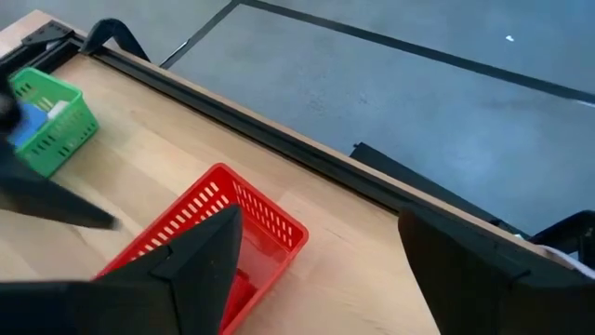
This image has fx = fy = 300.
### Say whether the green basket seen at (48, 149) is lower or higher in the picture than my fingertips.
In the picture, the green basket seen at (48, 149) appears higher than the fingertips.

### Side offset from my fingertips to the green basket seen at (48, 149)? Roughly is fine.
Should be 30 cm left.

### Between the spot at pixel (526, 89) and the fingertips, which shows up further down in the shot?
The fingertips are further down in the shot.

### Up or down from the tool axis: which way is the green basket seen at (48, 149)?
Move down.

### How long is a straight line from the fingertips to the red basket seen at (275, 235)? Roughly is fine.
19 cm away.

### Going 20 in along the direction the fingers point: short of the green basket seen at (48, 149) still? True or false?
false

